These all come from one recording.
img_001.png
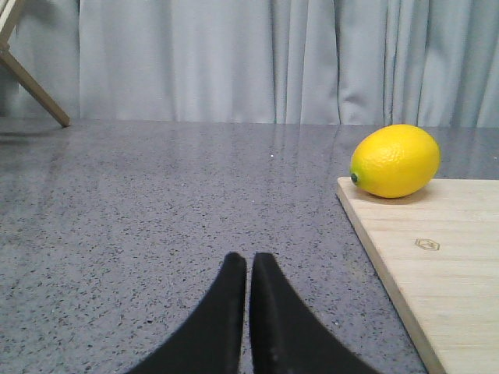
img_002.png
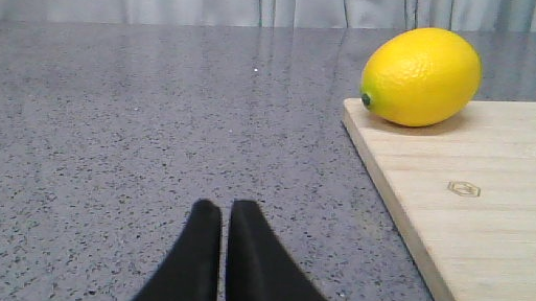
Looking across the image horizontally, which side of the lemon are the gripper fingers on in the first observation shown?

Left

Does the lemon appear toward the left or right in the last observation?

Right

